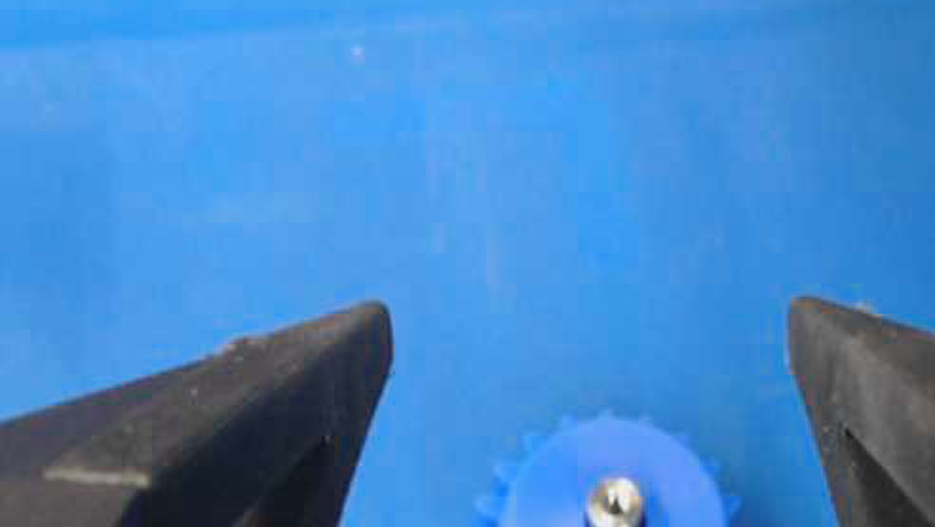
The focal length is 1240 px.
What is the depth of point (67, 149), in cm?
35.4
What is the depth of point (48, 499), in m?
0.09
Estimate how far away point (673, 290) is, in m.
0.34
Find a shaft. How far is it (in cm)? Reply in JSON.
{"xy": [612, 510], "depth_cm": 25.8}
